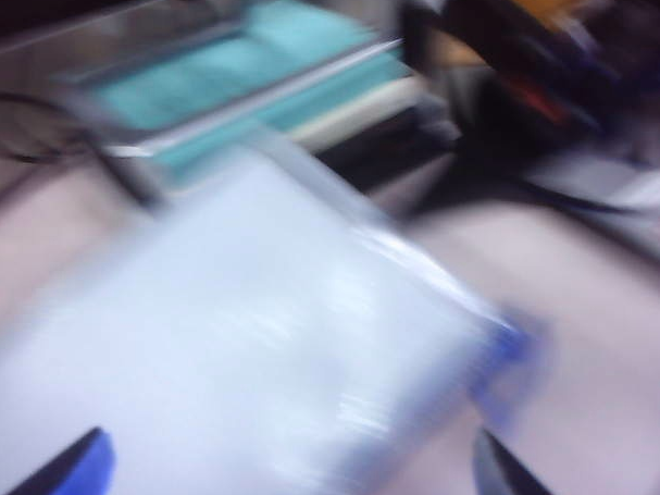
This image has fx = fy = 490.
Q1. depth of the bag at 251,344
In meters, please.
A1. Around 0.353 m.

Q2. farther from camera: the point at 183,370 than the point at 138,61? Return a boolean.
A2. False

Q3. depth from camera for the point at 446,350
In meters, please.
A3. Around 0.346 m.

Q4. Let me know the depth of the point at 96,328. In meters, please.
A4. Around 0.367 m.

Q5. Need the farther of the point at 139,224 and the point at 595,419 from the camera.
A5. The point at 139,224.

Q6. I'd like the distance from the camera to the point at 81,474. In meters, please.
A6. Around 0.083 m.

